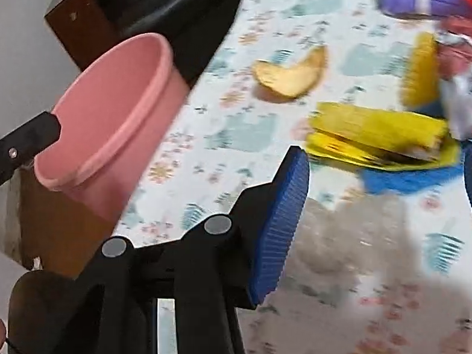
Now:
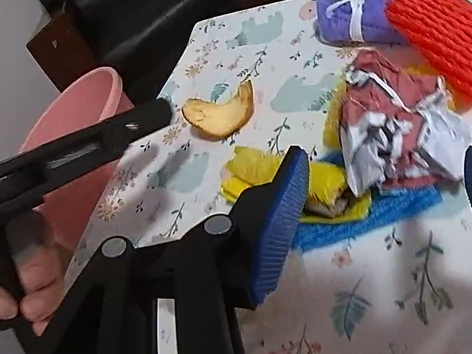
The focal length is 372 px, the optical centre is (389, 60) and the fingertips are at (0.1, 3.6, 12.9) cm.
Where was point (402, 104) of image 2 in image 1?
out of view
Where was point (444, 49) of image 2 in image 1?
out of view
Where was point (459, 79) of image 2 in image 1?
out of view
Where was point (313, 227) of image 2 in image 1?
[405, 175]
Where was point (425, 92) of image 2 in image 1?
out of view
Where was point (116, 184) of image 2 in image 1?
[170, 147]
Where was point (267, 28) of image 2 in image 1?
[326, 0]
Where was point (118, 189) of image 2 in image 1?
[172, 151]
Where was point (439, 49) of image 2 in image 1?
out of view
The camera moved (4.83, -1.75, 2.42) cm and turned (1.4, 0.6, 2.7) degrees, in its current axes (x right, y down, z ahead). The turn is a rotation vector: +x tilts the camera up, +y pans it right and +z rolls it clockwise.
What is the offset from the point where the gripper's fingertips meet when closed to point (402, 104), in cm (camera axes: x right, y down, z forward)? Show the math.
Same point in image 1: out of view, so can't triangulate
Depth ≈ 17.1 cm
Right of the camera = (x − centre x) × depth / focal length = (402 − 389) × 17.1 / 372 = 0.6 cm
Down from the camera = (y − centre y) × depth / focal length = (104 − 60) × 17.1 / 372 = 2.0 cm
From the fingertips = (right, down, depth) − fingertips = (0.6, 2.0, 17.1) − (0.1, 3.6, 12.9) = (0.5, -1.6, 4.2) cm
Between the fingers? no
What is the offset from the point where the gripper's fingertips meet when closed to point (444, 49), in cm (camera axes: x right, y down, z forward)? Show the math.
Same point in image 1: out of view, so can't triangulate
Depth ≈ 21.4 cm
Right of the camera = (x − centre x) × depth / focal length = (444 − 389) × 21.4 / 372 = 3.2 cm
Down from the camera = (y − centre y) × depth / focal length = (49 − 60) × 21.4 / 372 = -0.6 cm
From the fingertips = (right, down, depth) − fingertips = (3.2, -0.6, 21.4) − (0.1, 3.6, 12.9) = (3.1, -4.2, 8.5) cm
Between the fingers? no
